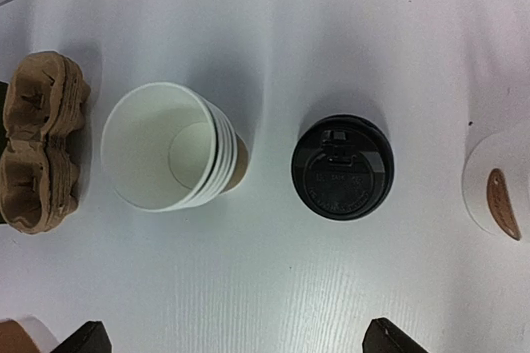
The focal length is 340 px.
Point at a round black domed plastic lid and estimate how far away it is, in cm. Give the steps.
Pixel: (342, 167)
Edge pixels: (342, 115), (342, 219)
Apparent span = 219 − 115 = 104 px
Physical span ≈ 8.8 cm
Distance = focal length × physical span / apparent span = 340 × 8.8 / 104 = 28.8 cm
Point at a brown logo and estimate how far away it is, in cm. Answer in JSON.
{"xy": [498, 197], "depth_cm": 20.7}
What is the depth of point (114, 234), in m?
0.39
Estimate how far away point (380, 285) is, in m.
0.30
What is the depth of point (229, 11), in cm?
37.2
